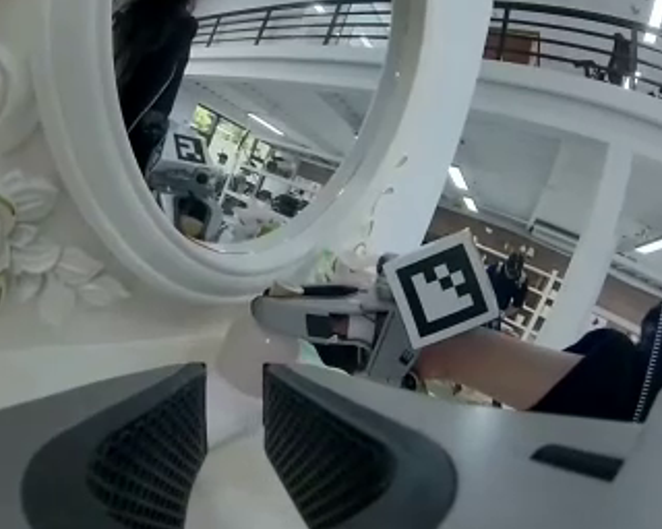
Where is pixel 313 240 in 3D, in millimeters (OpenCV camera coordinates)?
(-23, -31, 417)

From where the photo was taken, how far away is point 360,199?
460 millimetres

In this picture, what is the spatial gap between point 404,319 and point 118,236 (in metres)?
0.212

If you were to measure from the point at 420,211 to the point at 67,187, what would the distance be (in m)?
0.835

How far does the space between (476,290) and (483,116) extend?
122.16 inches

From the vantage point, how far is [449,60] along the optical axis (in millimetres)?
596

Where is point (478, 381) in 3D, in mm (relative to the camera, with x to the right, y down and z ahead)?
(125, 98, 262)

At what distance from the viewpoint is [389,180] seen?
52.2cm

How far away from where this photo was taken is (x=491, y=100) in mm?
2496

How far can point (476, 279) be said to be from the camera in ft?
0.758

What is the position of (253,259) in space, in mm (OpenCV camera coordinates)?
(-88, -5, 353)

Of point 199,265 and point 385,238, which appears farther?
point 385,238

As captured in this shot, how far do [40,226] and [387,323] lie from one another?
257 millimetres

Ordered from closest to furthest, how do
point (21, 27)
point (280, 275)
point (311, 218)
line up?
point (21, 27) → point (280, 275) → point (311, 218)

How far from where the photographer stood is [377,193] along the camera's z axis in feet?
1.650

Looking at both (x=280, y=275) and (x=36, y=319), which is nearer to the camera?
(x=36, y=319)

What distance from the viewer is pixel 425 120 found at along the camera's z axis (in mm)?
567

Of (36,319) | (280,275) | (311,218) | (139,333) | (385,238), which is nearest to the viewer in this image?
(36,319)

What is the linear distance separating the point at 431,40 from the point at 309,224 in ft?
1.248

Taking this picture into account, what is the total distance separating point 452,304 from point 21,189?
293mm

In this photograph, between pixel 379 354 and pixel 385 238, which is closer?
pixel 379 354

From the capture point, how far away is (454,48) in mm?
595

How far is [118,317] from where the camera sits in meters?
0.224
